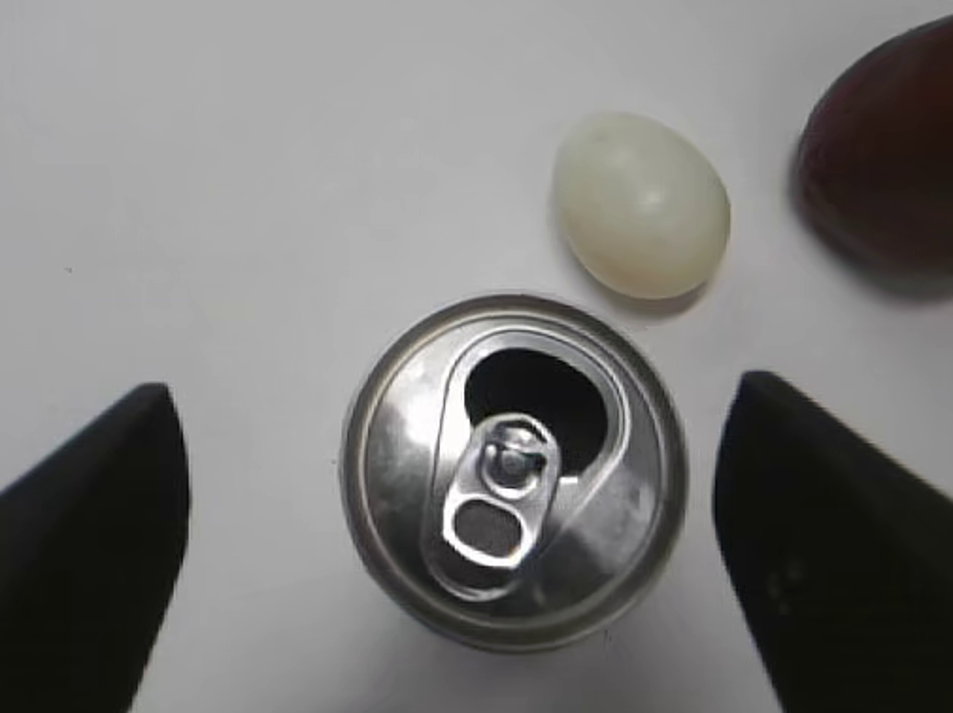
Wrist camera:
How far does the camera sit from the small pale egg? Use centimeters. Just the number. 22.8
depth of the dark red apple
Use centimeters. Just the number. 21.1
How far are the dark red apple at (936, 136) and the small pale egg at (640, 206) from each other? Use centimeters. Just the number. 6.7
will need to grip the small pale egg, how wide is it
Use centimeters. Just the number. 5.2
